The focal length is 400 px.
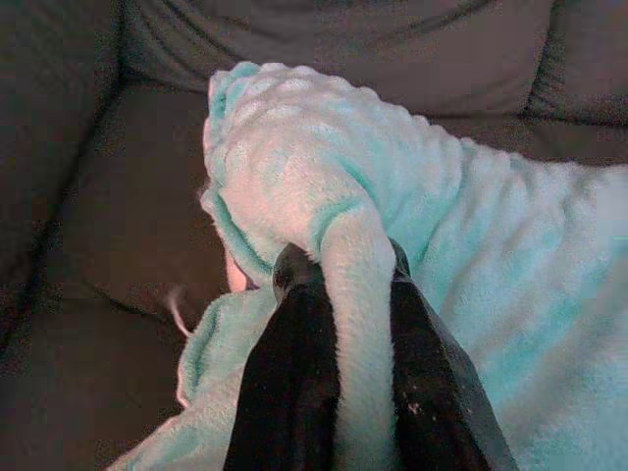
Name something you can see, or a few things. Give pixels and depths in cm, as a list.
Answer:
- teal blanket (324, 197): 8.2 cm

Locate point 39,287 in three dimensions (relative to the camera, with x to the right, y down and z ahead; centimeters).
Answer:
(-19.6, 3.8, 27.9)

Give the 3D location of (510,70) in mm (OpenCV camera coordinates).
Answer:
(231, -197, 476)

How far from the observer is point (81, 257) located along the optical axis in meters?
0.291

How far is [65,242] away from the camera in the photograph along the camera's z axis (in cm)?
29.4

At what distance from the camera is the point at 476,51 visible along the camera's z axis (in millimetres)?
449

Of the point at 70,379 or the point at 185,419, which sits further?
the point at 70,379

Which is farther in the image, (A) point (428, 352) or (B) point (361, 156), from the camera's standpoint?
(B) point (361, 156)

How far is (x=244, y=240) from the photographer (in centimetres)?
12.0

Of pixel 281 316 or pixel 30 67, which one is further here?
pixel 30 67

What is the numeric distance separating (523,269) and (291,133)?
76mm

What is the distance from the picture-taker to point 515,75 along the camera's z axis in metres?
0.482

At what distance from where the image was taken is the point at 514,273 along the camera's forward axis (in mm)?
114

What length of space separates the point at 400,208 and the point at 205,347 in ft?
0.236

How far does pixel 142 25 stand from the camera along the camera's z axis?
0.383 m

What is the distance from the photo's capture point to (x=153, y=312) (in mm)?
274

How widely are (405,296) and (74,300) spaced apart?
0.280 metres
